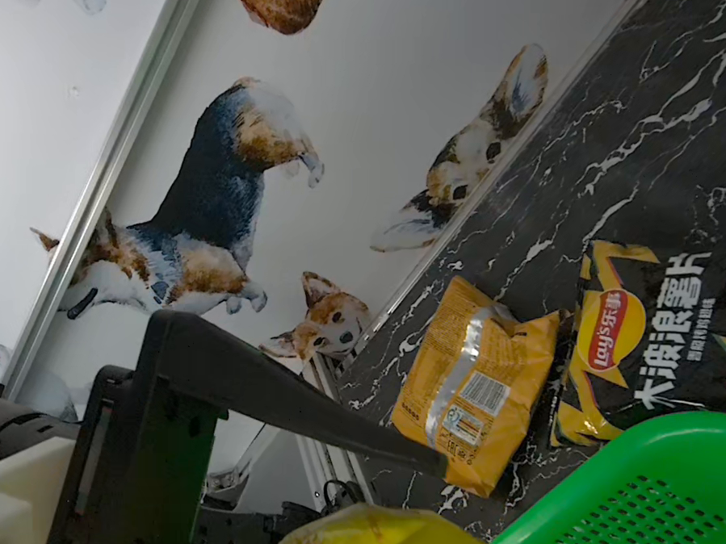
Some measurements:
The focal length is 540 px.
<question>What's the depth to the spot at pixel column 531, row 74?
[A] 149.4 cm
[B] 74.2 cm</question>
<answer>[B]</answer>
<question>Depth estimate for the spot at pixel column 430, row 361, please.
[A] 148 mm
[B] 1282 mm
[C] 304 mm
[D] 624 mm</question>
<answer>[D]</answer>
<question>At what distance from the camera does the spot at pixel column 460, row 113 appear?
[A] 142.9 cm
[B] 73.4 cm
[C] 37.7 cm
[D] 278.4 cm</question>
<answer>[B]</answer>
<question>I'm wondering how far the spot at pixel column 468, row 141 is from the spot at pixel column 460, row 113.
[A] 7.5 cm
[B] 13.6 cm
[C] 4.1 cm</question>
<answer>[C]</answer>
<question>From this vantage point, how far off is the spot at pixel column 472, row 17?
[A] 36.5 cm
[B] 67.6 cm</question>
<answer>[B]</answer>
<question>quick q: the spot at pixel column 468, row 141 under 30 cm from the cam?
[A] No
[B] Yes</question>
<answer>[A]</answer>
